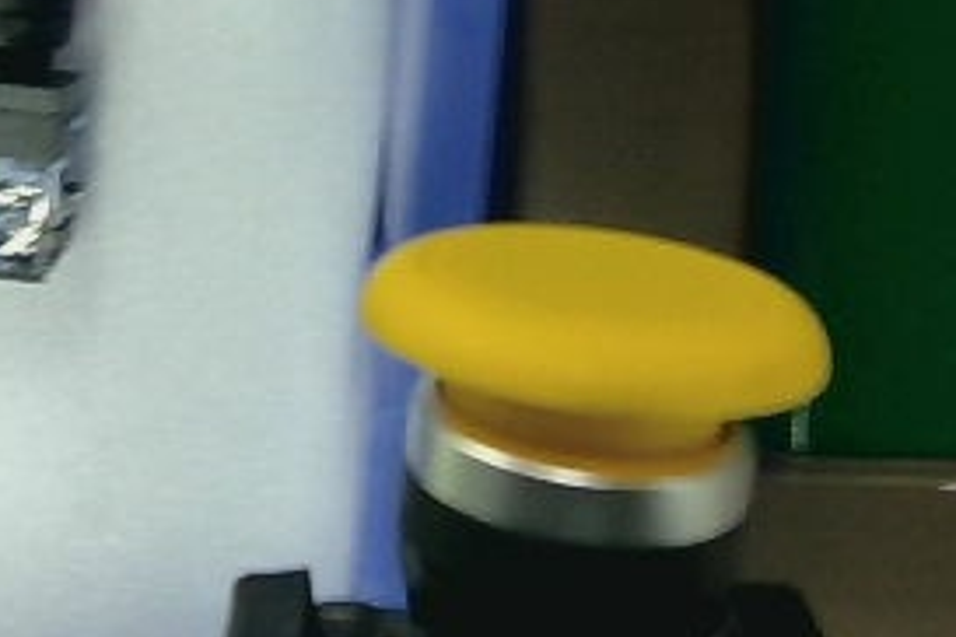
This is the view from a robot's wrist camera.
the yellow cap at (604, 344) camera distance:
0.131 m
